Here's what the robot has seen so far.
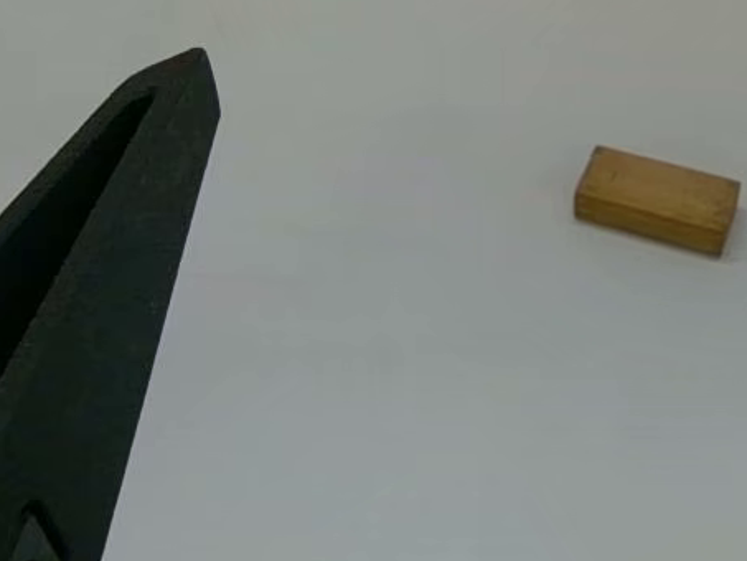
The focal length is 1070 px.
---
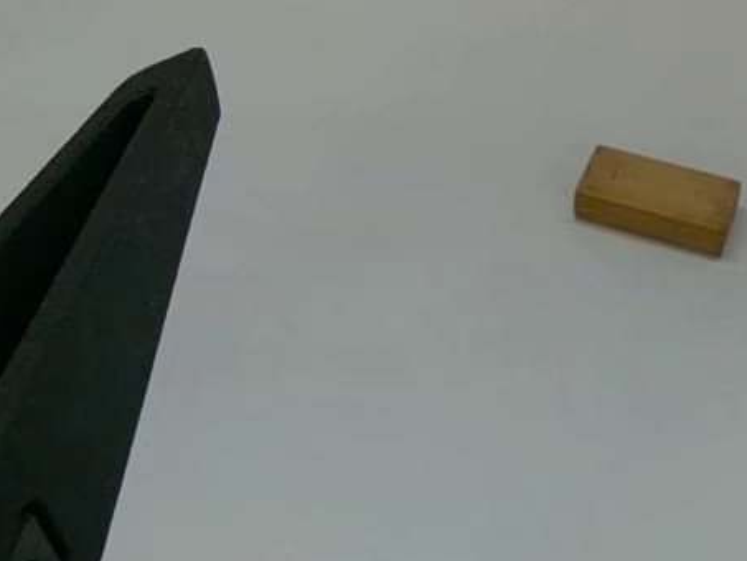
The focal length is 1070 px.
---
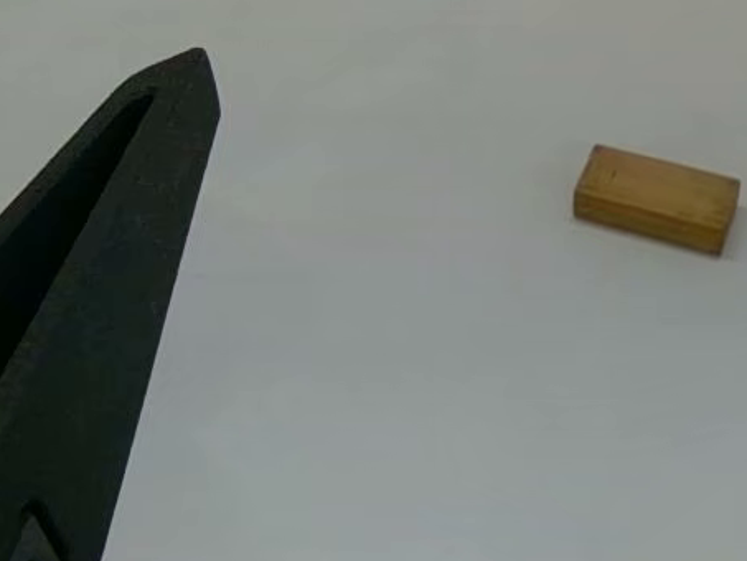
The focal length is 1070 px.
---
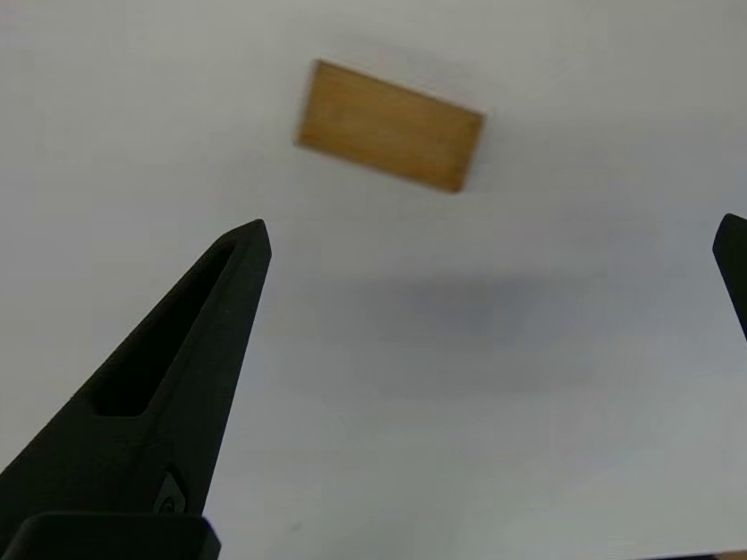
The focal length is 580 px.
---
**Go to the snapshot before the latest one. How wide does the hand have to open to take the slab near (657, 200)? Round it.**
0.03 meters.

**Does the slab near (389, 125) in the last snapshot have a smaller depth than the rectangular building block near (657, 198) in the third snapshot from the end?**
Yes.

